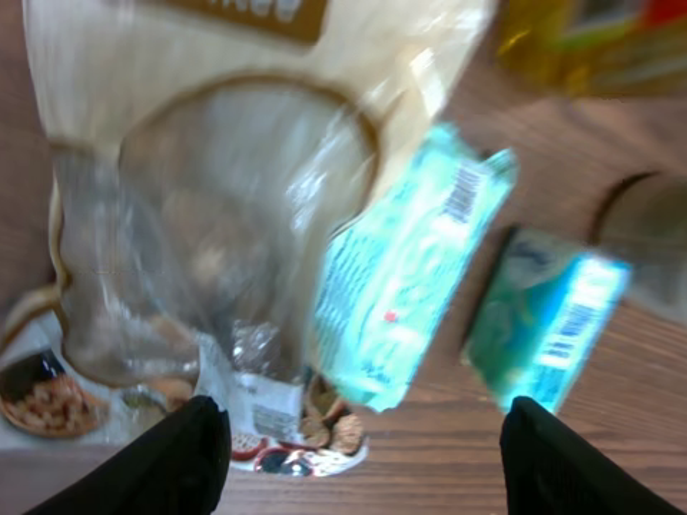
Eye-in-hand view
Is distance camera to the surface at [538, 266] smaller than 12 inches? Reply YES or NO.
YES
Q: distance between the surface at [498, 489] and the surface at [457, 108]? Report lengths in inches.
8.7 inches
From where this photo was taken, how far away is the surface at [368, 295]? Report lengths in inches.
7.6 inches
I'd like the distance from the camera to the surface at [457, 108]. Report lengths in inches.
8.0 inches
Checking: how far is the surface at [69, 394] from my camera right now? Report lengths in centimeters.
17.6 centimeters
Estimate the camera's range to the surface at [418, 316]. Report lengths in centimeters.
20.0 centimeters
